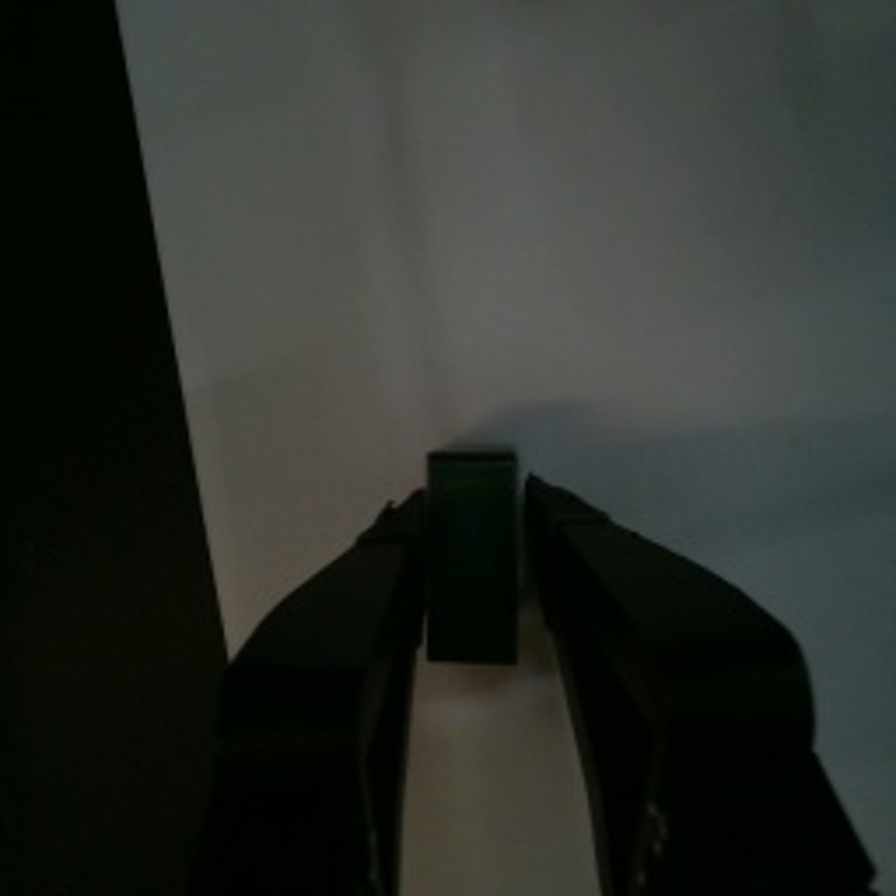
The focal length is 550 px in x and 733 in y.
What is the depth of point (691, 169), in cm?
14.9
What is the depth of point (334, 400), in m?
0.16
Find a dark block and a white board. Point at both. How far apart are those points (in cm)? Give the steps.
Dark block: at (467, 554), depth ≈ 12.2 cm
White board: at (530, 246), depth ≈ 15.4 cm
Gap across the image ≈ 6.3 cm
Depth gap = 15.4 − 12.2 = 3.2 cm
Distance = √(gap across the image² + depth gap²) = √(6.3² + 3.2²) = 7.1 cm
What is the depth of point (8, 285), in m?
0.17
